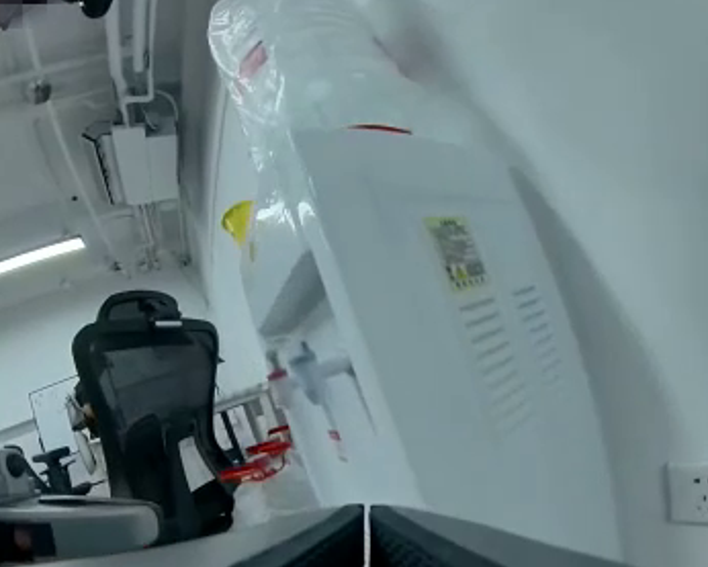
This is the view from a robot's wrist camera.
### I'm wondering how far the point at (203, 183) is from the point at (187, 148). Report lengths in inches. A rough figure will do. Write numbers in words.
twenty-three inches

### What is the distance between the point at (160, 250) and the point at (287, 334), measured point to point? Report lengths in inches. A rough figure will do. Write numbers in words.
one hundred eighty inches

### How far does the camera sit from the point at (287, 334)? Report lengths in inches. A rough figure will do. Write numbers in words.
sixteen inches

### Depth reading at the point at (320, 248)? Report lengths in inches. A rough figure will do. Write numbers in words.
nine inches

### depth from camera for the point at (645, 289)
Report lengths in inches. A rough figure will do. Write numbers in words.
ten inches

